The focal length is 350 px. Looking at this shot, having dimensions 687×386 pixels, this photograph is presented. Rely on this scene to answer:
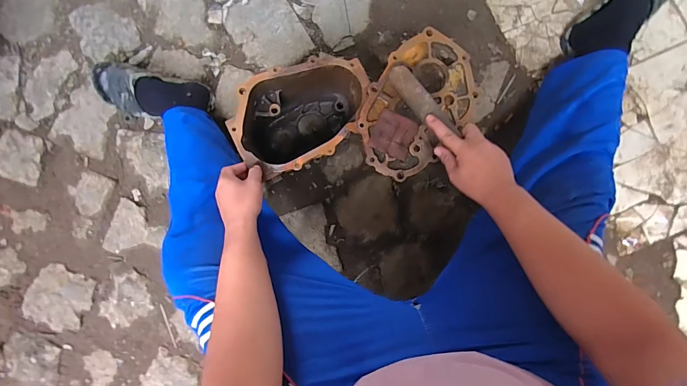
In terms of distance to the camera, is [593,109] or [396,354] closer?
[396,354]

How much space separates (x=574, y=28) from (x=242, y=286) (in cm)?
93.3

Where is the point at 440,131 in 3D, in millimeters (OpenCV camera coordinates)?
(162, -102, 586)

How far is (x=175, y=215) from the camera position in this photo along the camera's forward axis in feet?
2.147

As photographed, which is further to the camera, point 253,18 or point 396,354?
point 253,18

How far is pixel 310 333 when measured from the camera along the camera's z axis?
19.51 inches

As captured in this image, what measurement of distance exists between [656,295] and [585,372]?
0.566m

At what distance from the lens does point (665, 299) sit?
820 millimetres

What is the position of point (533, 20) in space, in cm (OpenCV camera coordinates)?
(48.1, -43.7, 89.6)

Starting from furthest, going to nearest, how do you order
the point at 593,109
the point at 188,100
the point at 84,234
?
the point at 84,234
the point at 188,100
the point at 593,109

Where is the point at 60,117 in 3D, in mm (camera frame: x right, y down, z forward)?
(-779, -206, 972)

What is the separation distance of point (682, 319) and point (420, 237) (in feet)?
2.049

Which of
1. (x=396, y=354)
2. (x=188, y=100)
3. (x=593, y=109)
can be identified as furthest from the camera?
(x=188, y=100)

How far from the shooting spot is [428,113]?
1.977 ft

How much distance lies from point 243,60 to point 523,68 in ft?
2.381

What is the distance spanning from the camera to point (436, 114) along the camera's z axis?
0.604 meters

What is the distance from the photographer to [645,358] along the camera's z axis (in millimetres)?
367

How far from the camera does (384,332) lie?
19.67 inches

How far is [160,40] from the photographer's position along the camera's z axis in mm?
977

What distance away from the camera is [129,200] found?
927 millimetres

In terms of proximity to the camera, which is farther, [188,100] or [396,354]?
[188,100]

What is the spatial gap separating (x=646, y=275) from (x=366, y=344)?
2.487 ft

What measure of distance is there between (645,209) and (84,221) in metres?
1.418
